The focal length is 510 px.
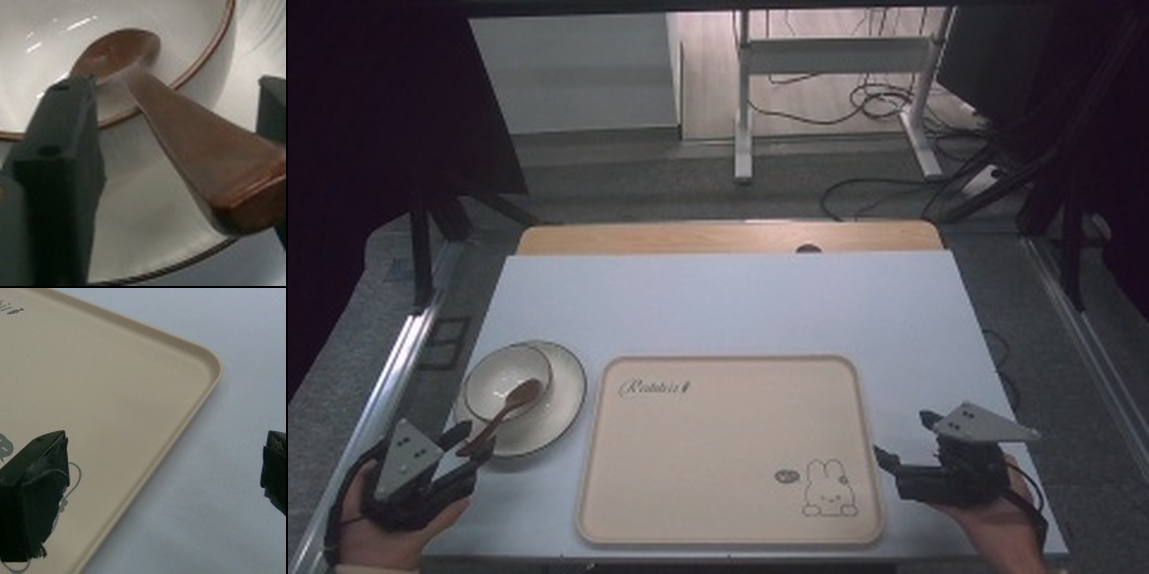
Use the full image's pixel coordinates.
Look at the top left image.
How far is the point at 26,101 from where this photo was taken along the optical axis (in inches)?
8.63

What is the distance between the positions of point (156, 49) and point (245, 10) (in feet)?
0.197

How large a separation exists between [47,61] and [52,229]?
0.152m

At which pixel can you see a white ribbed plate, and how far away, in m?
(284, 24), 0.218 m

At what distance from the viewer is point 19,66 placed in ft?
0.722

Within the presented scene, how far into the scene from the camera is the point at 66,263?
0.279ft

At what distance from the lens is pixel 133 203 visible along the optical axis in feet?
0.657

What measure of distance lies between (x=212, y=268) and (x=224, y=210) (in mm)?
123

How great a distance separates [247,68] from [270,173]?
16.4cm

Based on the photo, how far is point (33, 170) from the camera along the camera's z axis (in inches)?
3.18

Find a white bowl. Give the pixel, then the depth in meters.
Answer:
(36, 24), 0.220 meters

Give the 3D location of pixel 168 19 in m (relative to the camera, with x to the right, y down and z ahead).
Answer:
(0.010, -0.050, 0.205)

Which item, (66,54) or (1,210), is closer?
(1,210)

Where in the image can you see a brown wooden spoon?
(198,147)

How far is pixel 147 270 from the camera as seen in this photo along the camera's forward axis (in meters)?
0.177

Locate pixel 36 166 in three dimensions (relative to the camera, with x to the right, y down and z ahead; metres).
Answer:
(-0.017, 0.004, 0.081)

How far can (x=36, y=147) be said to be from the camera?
84 millimetres

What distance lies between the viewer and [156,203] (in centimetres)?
19.8
